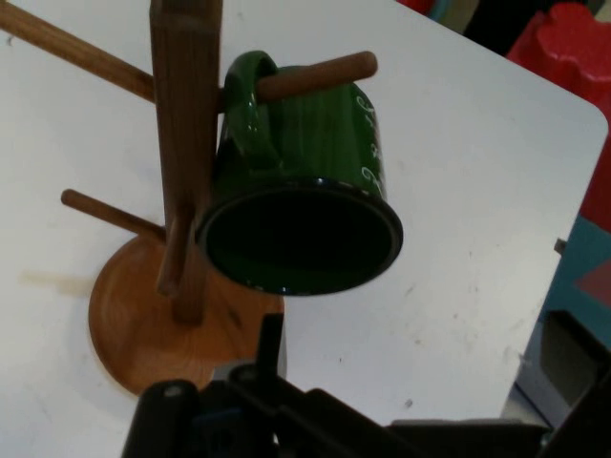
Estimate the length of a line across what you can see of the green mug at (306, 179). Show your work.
Real span ~ 7.5 cm
Endpoints: (215, 162), (384, 194)
Span in the image = sqrt((384 - 215)**2 + (194 - 162)**2) = 172 px
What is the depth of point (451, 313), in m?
0.504
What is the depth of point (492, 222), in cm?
55.4
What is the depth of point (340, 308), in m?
0.490
